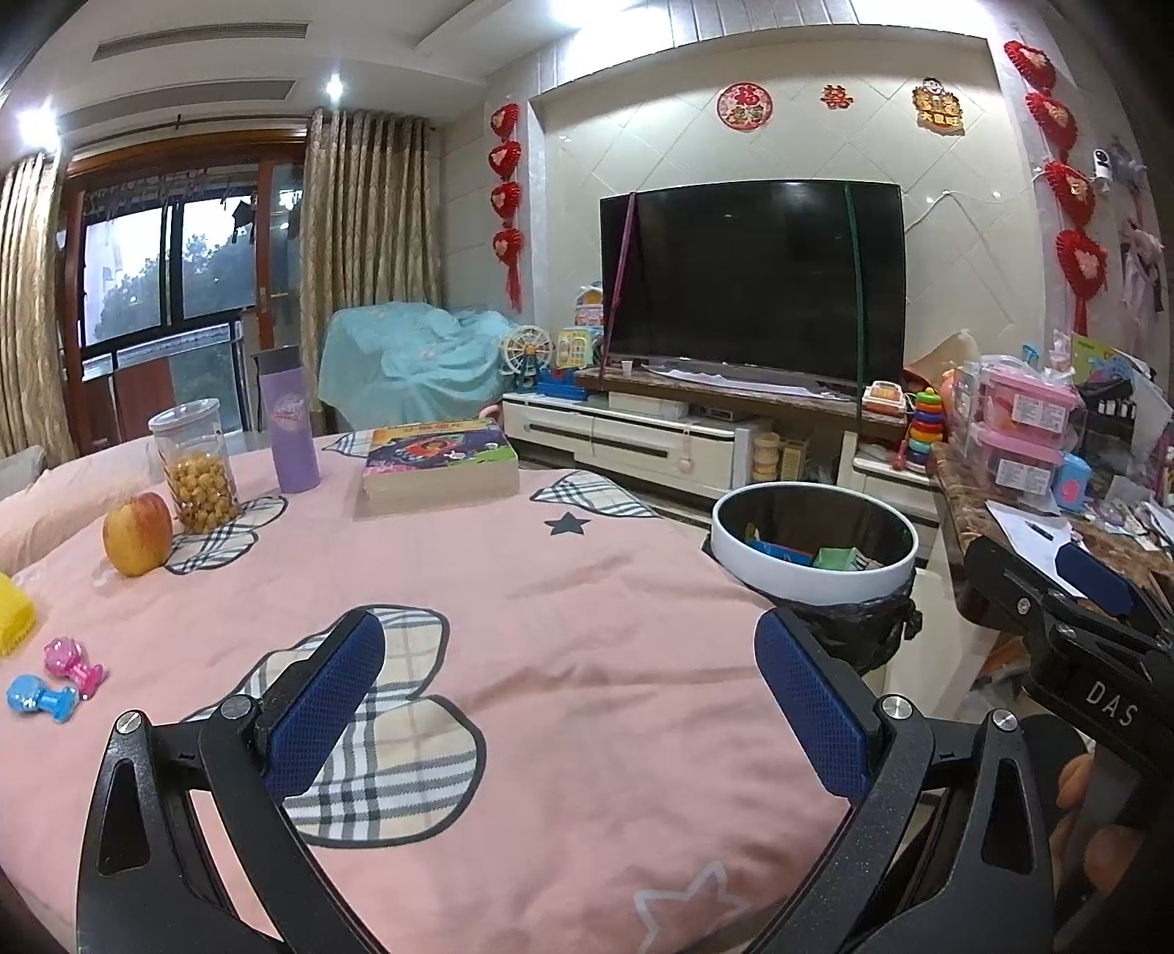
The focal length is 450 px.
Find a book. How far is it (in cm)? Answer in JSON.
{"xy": [462, 461], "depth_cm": 50.0}
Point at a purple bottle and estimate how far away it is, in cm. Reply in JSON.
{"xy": [279, 369], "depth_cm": 48.1}
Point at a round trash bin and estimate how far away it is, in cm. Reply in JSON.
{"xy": [862, 614], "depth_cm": 26.4}
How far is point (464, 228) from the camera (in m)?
2.518
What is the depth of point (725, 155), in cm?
139.9
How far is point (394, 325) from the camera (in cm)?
219.7
